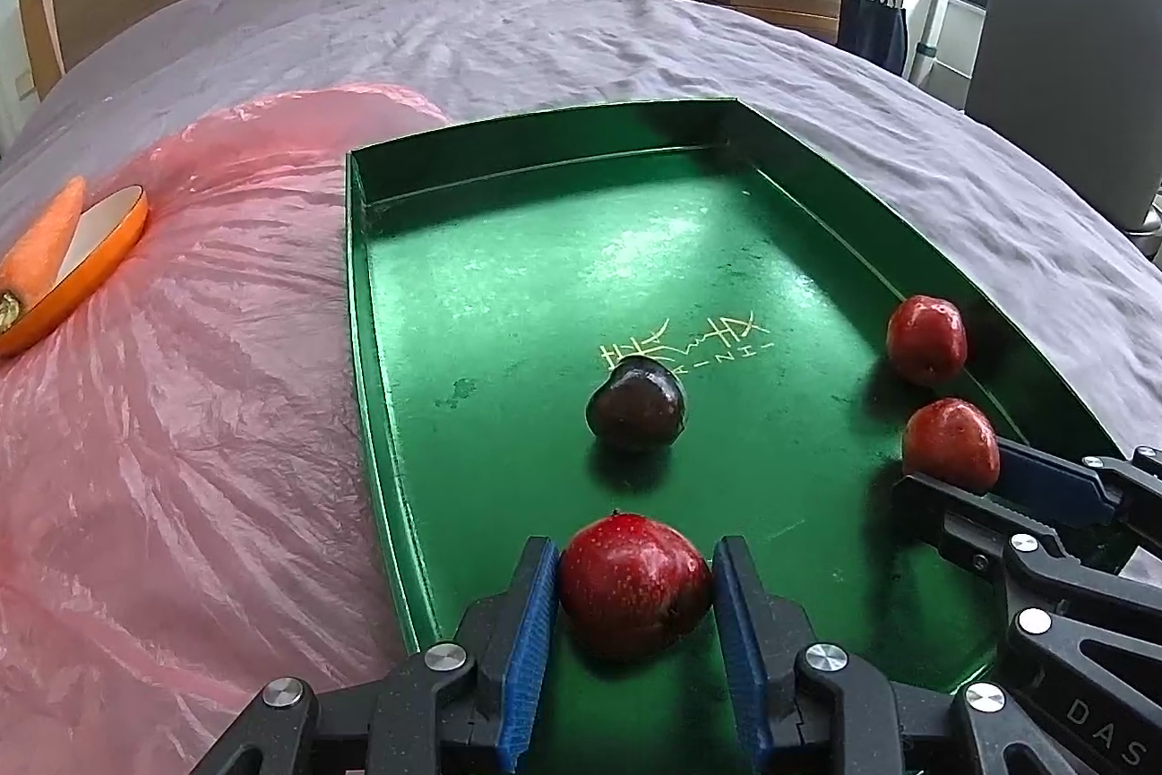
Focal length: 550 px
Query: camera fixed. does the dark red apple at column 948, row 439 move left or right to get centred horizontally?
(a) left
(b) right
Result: a
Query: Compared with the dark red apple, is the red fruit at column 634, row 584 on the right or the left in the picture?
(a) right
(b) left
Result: b
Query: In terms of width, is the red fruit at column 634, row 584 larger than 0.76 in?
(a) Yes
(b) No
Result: a
